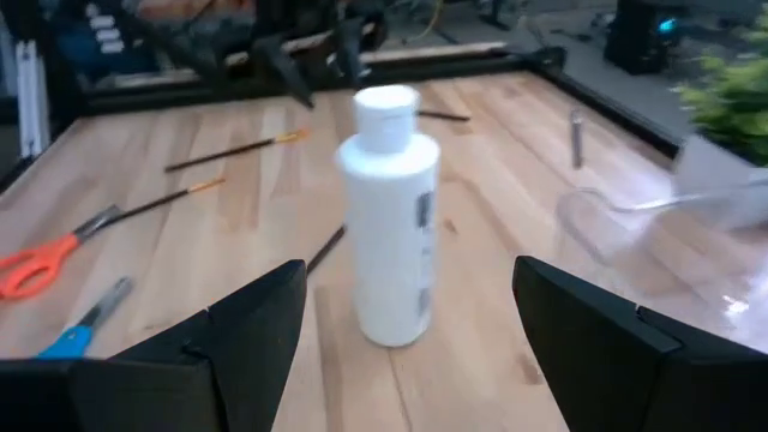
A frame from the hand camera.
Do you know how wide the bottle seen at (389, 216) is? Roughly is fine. 0.05 m
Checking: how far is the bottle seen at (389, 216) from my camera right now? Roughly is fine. 0.19 m
